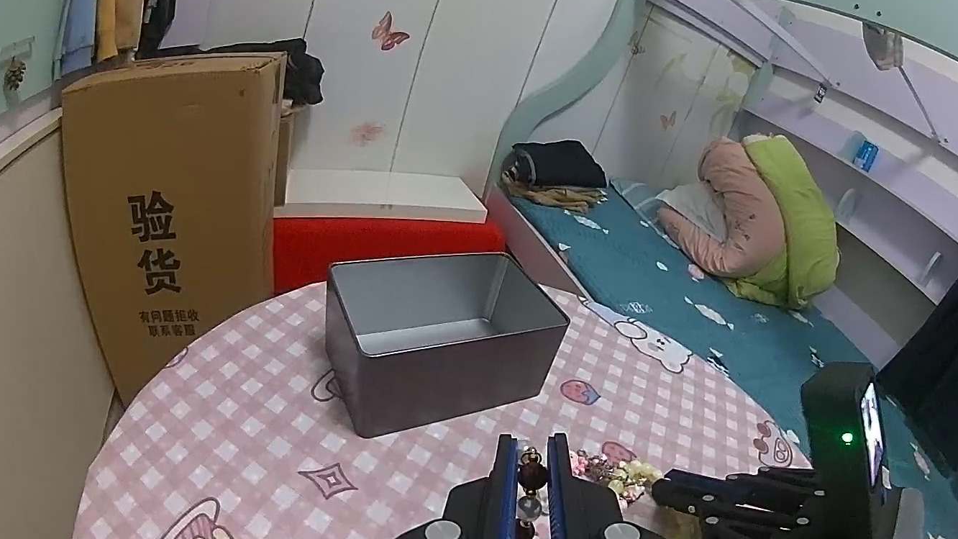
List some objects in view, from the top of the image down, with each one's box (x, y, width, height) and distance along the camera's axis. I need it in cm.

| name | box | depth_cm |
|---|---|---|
| folded black clothing | [206, 38, 118, 67] | 92.3 |
| folded black clothing | [514, 140, 93, 49] | 148.8 |
| blue small box | [853, 140, 26, 32] | 133.3 |
| gray metal box | [326, 254, 243, 184] | 33.6 |

